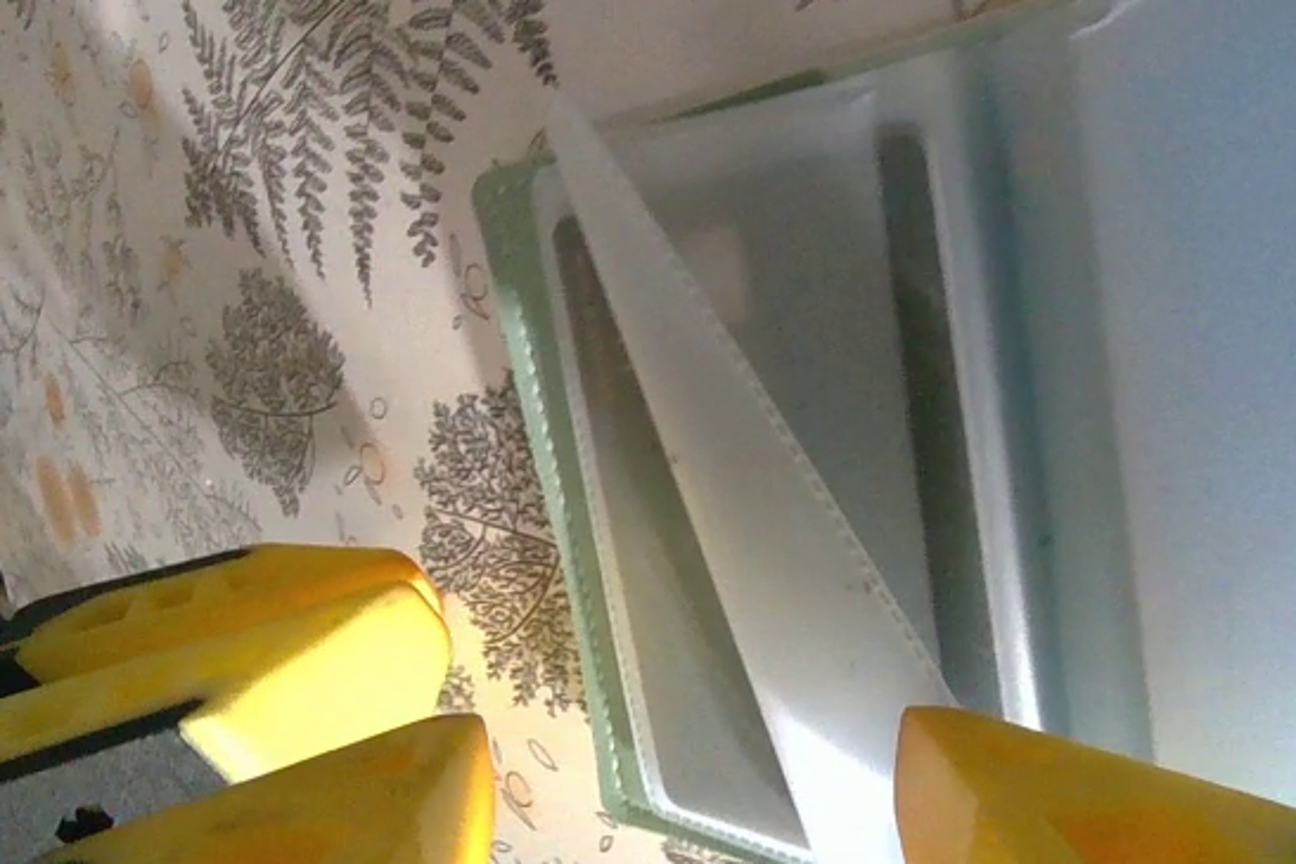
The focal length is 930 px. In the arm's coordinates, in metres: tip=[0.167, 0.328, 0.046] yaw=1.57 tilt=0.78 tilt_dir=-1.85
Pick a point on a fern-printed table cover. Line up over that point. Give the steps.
Fern-printed table cover: pixel (228, 72)
Spot straight below the gripper: (814, 682)
Gap right in the image ~ -0.158 m
Gap up in the image ~ 0.082 m
Image right, in the arm's axes = (cos(yaw), sin(yaw)) = (cos(1.57), sin(1.57)) = (0.001, 1.000)
Image up, in the arm's axes = (-sin(yaw), cos(yaw)) = (-1.000, 0.001)
Move = gap right * image right + gap up * image up = -0.158 * (0.001, 1.000) + 0.082 * (-1.000, 0.001) = (-0.082, -0.158) m
Target = tip + move = (0.167, 0.328) + (-0.082, -0.158) = (0.085, 0.170) m
Length of the move = sqrt((-0.082)**2 + (-0.158)**2) = 0.178 m
Lined up to begin with (within 0.02 m)? 0.178 >= 0.02, so no
